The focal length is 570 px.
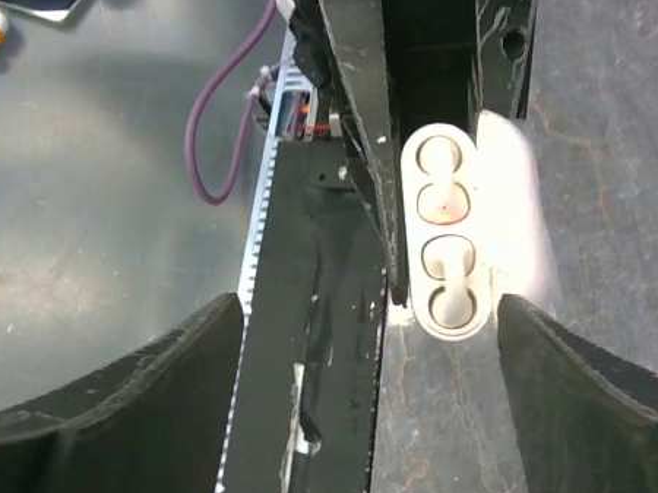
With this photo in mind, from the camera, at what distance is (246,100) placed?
0.578 m

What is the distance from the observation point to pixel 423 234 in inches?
6.75

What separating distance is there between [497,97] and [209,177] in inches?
16.24

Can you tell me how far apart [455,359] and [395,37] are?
0.312 meters

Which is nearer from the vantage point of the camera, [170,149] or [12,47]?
[170,149]

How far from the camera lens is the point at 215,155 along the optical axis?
56.2cm

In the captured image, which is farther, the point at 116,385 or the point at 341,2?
the point at 341,2

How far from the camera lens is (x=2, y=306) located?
0.545 m

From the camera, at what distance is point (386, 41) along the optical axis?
191 mm

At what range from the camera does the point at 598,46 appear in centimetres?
53.1

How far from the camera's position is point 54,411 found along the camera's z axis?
0.082m

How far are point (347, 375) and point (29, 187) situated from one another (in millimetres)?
371

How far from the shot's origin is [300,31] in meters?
0.430

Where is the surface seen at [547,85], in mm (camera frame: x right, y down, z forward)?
(209, -154, 526)

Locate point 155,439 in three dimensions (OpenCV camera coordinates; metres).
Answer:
(-0.028, 0.031, 0.096)

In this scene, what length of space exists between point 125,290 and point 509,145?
0.440 metres

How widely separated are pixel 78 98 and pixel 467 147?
1.817 ft

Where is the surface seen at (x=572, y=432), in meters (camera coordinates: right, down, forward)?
(0.041, 0.031, 0.094)

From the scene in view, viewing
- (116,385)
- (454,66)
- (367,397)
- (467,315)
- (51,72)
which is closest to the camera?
(116,385)

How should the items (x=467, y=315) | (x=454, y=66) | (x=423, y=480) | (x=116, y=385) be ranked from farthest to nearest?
(x=423, y=480) → (x=454, y=66) → (x=467, y=315) → (x=116, y=385)

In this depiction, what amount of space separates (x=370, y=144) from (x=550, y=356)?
101 millimetres

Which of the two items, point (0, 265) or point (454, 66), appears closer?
point (454, 66)

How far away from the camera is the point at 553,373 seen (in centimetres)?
10.3
